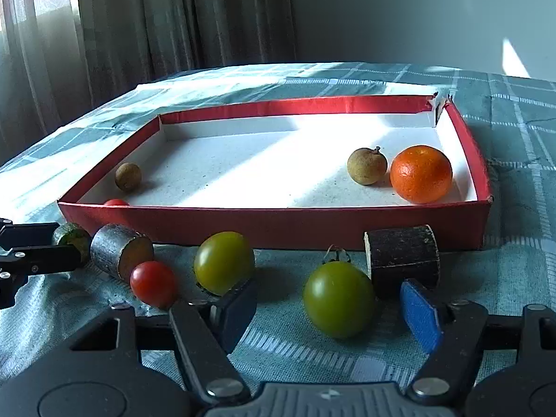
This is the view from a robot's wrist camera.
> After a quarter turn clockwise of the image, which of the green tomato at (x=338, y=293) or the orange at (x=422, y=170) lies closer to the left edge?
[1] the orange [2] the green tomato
2
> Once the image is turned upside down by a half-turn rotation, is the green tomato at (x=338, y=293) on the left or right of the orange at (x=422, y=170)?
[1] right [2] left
1
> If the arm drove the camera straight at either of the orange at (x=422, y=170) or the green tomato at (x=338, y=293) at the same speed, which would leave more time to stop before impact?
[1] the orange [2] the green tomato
1
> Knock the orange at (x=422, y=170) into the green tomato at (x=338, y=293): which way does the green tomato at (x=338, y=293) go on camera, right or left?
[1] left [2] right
1
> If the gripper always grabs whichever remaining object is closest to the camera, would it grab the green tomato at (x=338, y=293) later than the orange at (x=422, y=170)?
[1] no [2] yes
1
